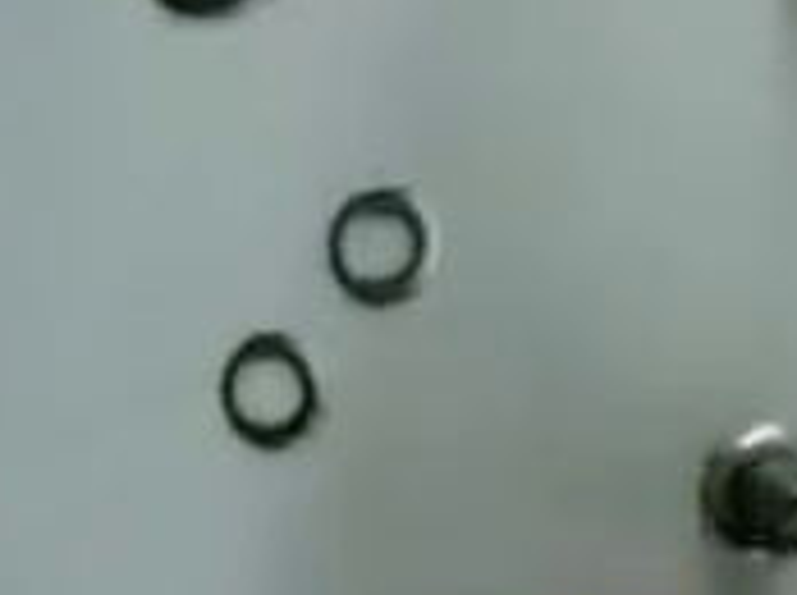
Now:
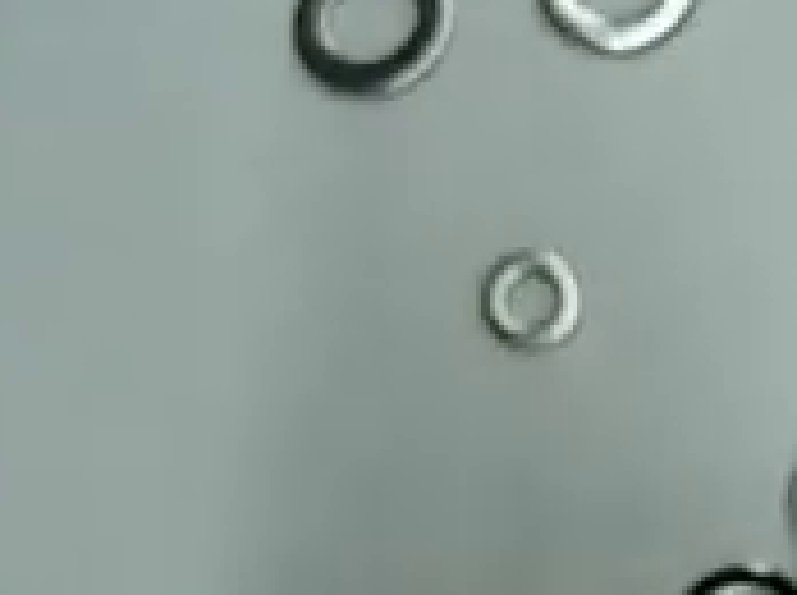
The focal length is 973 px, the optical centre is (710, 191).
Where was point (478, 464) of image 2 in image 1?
[329, 440]
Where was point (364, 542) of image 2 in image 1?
[206, 530]
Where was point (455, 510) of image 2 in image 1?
[304, 495]
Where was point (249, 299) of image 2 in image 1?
[91, 252]
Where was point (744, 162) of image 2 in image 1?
[648, 72]
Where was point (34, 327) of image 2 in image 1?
out of view
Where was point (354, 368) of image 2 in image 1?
[196, 327]
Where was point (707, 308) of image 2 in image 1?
[600, 250]
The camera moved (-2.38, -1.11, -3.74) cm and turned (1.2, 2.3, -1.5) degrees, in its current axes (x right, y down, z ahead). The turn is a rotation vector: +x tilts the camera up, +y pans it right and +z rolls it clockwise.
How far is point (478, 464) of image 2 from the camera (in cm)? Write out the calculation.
Match in image 1: (329, 440)
Lens distortion: too large to triangulate
Depth ≈ 18.0 cm
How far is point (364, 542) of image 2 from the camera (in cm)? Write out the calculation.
Match in image 1: (206, 530)
Lens distortion: too large to triangulate
Depth ≈ 17.3 cm
